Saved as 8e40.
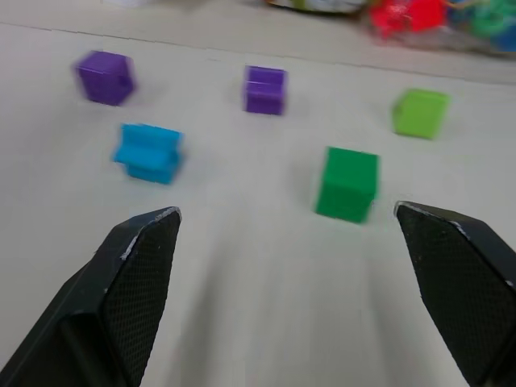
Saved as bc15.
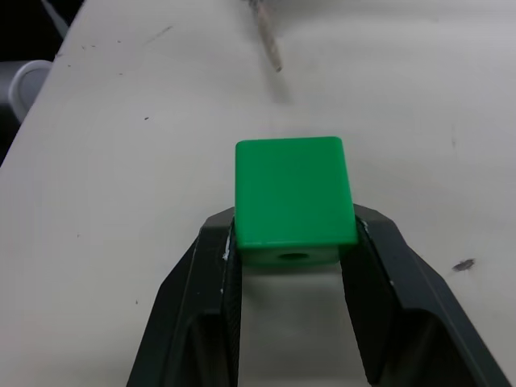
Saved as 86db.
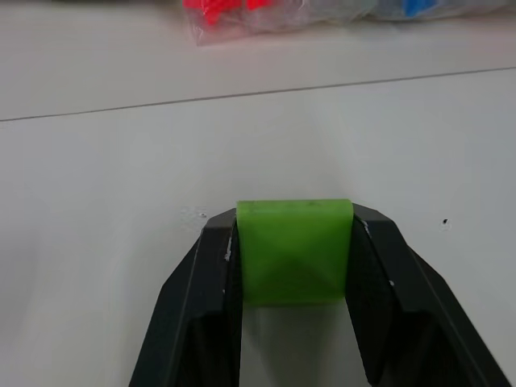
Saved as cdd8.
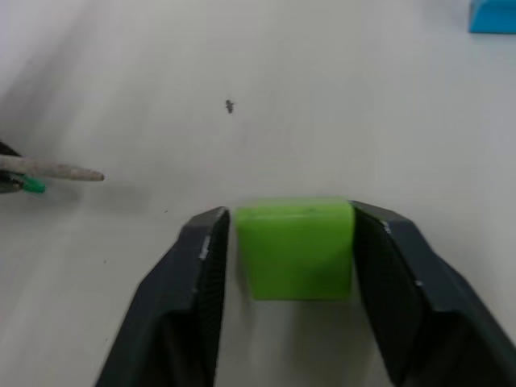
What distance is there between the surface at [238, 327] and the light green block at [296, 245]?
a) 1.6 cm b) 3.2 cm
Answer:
b
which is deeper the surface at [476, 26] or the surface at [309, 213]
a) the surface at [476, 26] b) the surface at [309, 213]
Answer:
a
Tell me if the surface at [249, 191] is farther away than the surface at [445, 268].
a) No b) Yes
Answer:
b
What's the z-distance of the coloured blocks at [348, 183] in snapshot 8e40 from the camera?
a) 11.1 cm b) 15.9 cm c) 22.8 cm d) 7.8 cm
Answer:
b
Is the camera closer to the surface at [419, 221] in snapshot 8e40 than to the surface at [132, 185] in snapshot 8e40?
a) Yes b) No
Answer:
a
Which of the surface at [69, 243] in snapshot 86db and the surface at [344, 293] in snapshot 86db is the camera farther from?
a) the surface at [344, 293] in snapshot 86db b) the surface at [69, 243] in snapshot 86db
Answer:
b
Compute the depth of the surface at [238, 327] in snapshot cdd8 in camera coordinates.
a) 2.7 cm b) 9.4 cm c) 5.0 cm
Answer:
b
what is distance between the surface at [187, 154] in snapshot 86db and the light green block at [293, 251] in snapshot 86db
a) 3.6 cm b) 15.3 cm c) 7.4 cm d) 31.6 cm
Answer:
c
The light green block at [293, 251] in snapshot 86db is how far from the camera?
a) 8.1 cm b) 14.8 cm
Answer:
a
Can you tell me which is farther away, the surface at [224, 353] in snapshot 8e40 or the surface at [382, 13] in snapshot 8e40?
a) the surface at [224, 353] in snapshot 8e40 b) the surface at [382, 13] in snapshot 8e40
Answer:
b
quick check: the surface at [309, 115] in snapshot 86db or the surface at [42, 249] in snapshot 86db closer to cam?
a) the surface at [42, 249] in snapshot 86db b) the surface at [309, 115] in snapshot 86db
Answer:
a
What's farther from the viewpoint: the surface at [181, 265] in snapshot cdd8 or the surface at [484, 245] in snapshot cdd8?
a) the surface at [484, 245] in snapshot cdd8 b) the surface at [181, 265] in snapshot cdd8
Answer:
a
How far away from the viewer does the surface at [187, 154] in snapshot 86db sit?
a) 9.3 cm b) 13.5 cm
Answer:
b
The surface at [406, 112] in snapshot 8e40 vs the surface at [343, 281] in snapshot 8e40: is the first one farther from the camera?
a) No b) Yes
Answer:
b
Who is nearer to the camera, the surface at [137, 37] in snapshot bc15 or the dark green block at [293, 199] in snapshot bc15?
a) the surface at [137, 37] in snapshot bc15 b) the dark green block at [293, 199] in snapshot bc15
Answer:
b
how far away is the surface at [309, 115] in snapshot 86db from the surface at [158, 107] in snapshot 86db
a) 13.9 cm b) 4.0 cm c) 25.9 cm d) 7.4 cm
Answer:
d
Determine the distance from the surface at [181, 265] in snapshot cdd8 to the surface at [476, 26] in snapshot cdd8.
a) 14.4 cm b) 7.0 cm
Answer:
a
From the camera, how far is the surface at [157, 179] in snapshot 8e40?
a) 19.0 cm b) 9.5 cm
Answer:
a
